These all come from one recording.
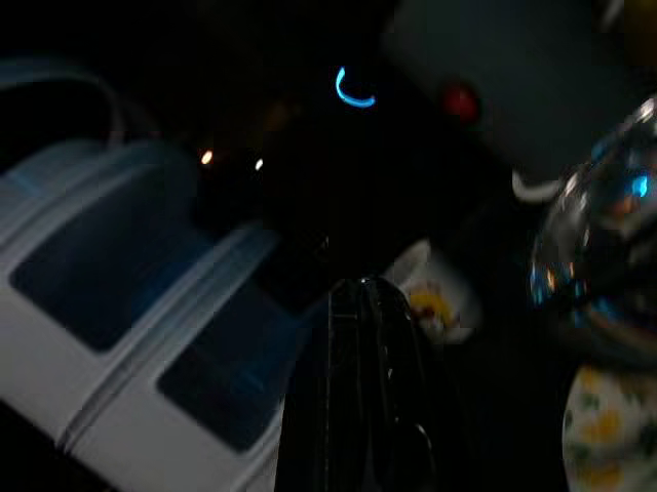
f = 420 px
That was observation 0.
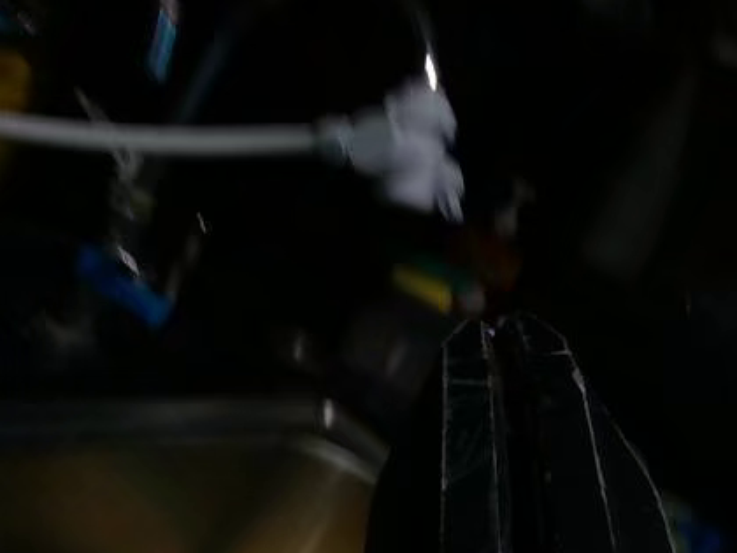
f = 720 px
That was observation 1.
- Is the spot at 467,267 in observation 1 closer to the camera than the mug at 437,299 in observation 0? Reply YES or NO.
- NO
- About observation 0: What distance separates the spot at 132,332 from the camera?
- approximately 26.0 cm
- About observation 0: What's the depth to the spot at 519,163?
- approximately 34.9 cm
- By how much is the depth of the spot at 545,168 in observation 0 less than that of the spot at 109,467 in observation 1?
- 14.0 cm
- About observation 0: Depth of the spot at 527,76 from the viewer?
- approximately 30.6 cm
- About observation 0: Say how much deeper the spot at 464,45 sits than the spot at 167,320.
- approximately 4.3 cm
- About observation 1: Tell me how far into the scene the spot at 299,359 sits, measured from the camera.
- approximately 68.8 cm
